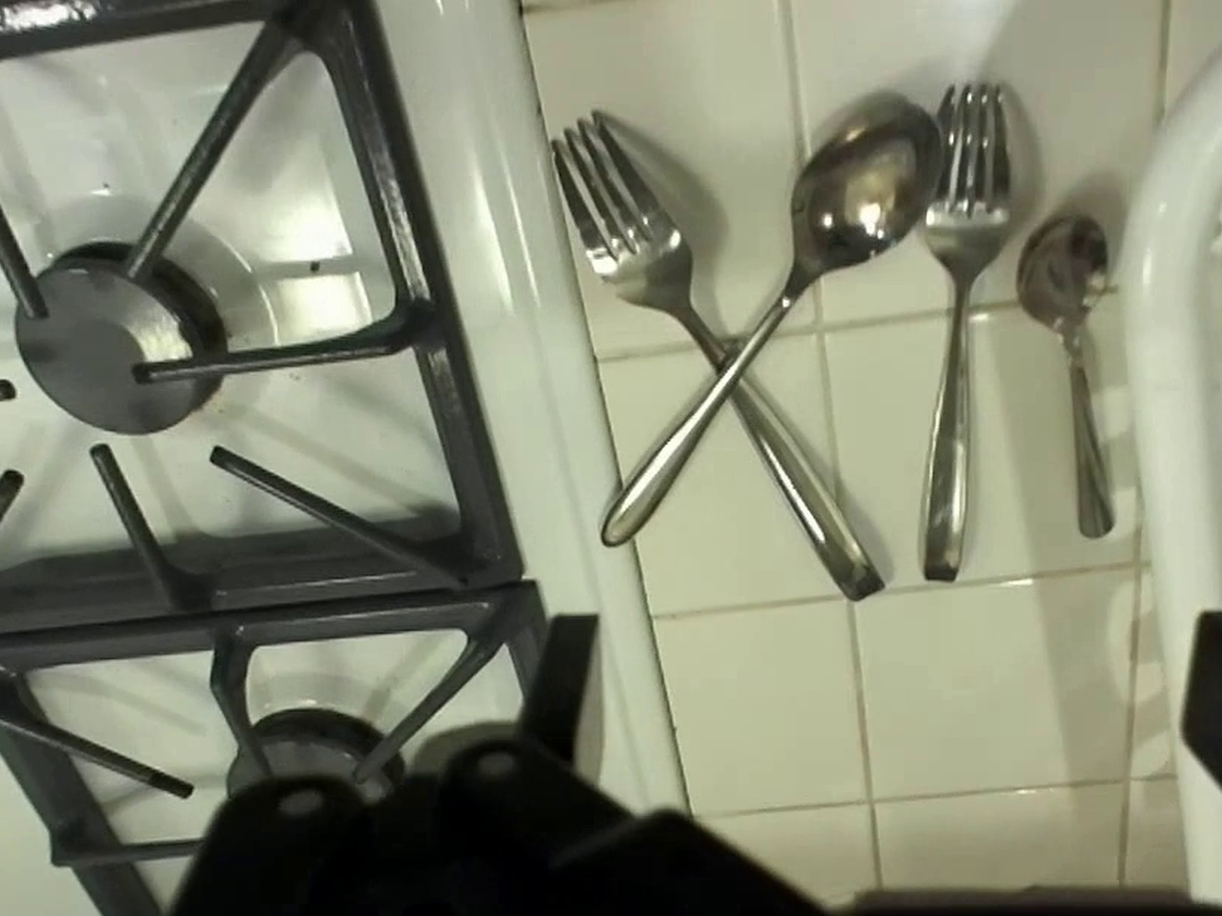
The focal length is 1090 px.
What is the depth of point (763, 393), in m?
0.398
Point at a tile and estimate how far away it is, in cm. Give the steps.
Location: (764, 704)
Opposite edges: (673, 718), (857, 701)
Size in pixels = √((857 − 673)² + (718 − 701)²) = 185 px
Real size ≈ 8.0 cm
Depth = focal length × real size ÷ size in pixels = 1090 × 8.0 ÷ 185 = 47.1 cm
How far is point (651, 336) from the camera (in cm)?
38.8
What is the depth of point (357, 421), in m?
0.448
